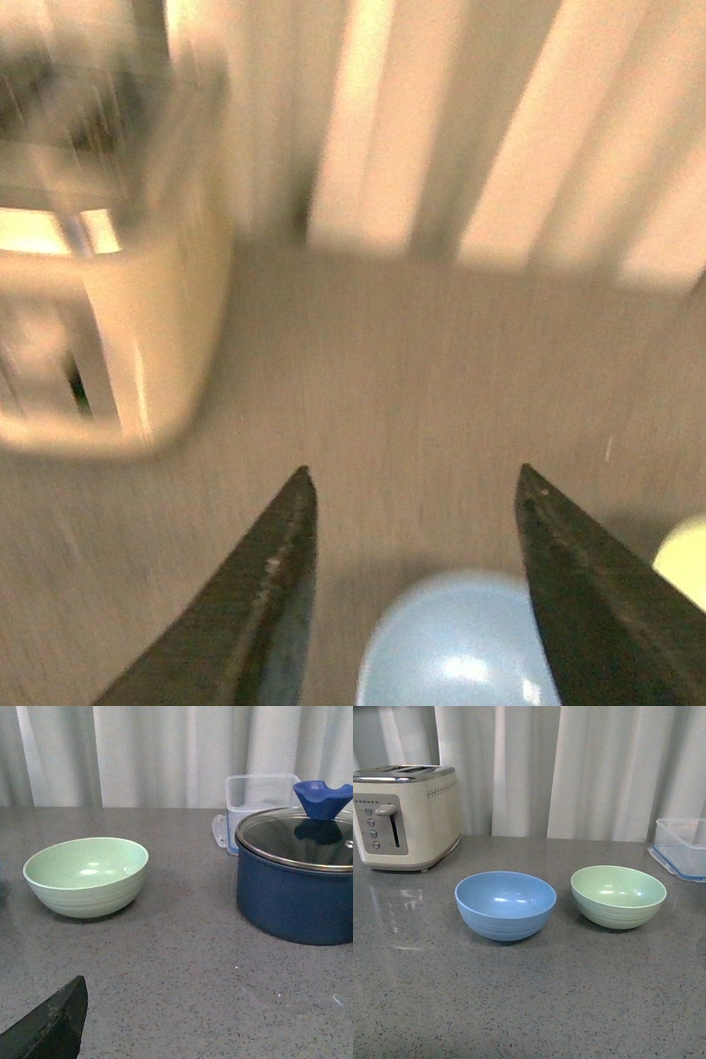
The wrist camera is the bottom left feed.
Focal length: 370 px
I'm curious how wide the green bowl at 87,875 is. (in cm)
11.5
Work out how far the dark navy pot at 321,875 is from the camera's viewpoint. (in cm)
31.6
